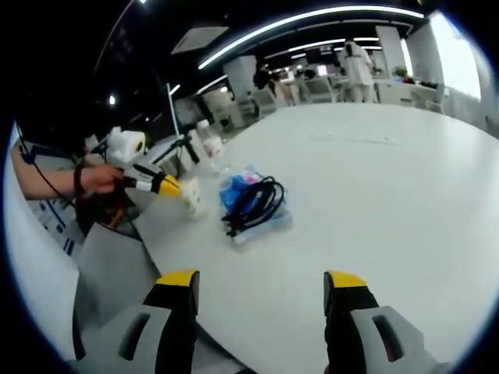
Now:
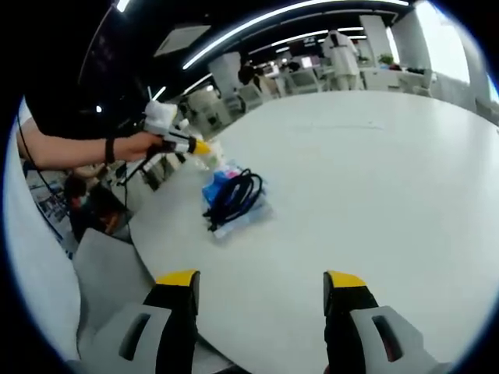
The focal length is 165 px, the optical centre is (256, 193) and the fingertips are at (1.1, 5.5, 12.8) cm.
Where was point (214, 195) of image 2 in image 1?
[232, 200]
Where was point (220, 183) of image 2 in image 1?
[239, 188]
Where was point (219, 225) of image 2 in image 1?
[239, 231]
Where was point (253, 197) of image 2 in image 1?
[275, 205]
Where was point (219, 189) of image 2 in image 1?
[238, 194]
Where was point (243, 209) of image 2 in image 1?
[265, 217]
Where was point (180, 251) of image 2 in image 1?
[194, 253]
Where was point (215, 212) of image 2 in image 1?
[235, 217]
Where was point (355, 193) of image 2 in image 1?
[371, 207]
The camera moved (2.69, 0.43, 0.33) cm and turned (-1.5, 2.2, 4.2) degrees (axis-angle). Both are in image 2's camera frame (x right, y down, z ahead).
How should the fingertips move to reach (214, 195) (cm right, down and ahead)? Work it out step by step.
In image 1: (232, 200)
Lens distortion: too large to triangulate
Depth ~ 34.2 cm
Right of the camera ~ -9.0 cm
Down from the camera ~ 0.5 cm
From the fingertips = (right, down, depth) - fingertips = (-9.0, 0.5, 34.2) - (1.1, 5.5, 12.8) = (-10.1, -5.0, 21.4) cm
Would the fingertips close on that exact spot? no
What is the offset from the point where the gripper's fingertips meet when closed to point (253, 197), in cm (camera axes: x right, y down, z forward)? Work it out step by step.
In image 1: (275, 205)
Lens distortion: small
With the camera's turn undone = (275, 205) rotated by (1.5, -2.2, -4.2) degrees = (269, 199)
Shift in x = 269 - 253 = 16 px
Pixels from centre = 269 - 256 = 13 px
Depth = (focal length * move right - pixels from centre * move ahead) / shift = (165 * 2.69 - 13 * 0.33) / 16 = (443.85 - 4.29) / 16 = 439.56 / 16 = 27.5 cm
Right of the camera = (x - centre x) * depth / focal length = (253 - 256) * 27.5 / 165 = -0.5 cm
Down from the camera = (y - centre y) * depth / focal length = (197 - 193) * 27.5 / 165 = 0.7 cm
From the fingertips = (right, down, depth) - fingertips = (-0.5, 0.7, 27.5) - (1.1, 5.5, 12.8) = (-1.6, -4.8, 14.7) cm
Would the fingertips close on that exact spot? no
